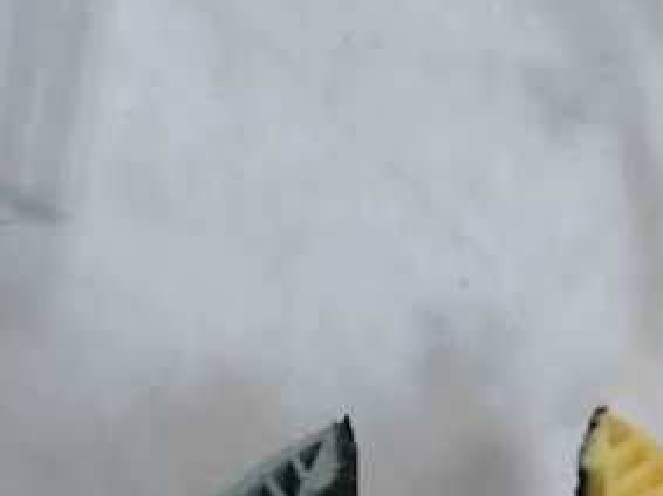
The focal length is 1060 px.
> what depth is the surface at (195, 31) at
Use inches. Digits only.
6.5
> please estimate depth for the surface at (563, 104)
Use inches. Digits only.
6.2
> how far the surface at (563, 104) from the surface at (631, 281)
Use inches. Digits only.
1.1
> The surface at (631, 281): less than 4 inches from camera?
no
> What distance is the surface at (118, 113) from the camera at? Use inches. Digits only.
6.4
